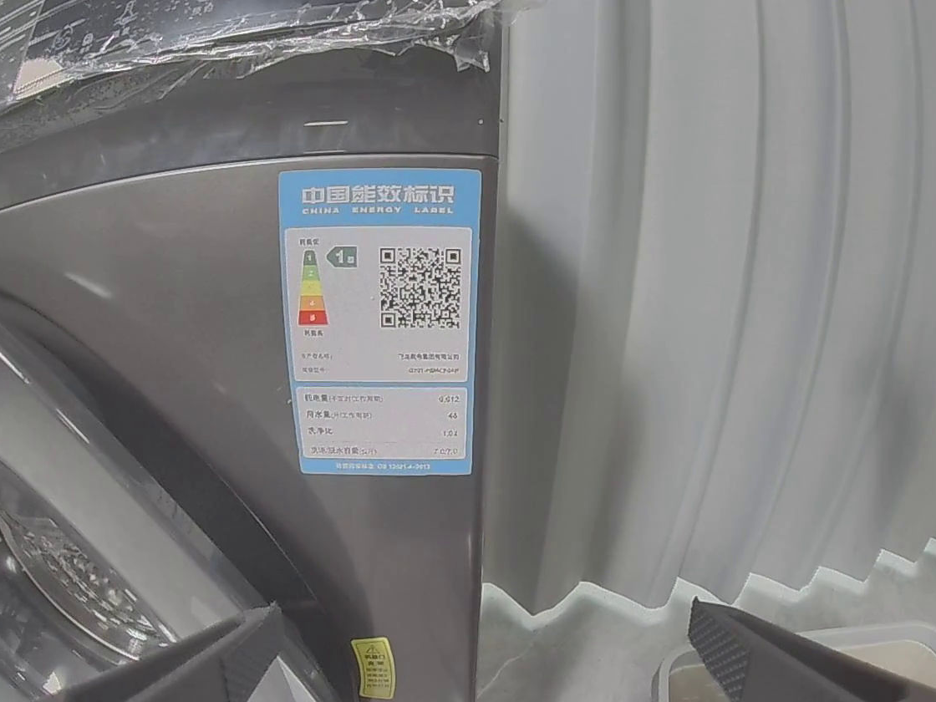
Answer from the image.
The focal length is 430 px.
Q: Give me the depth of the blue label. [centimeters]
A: That's 14 cm.
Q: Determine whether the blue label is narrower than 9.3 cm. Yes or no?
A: Yes
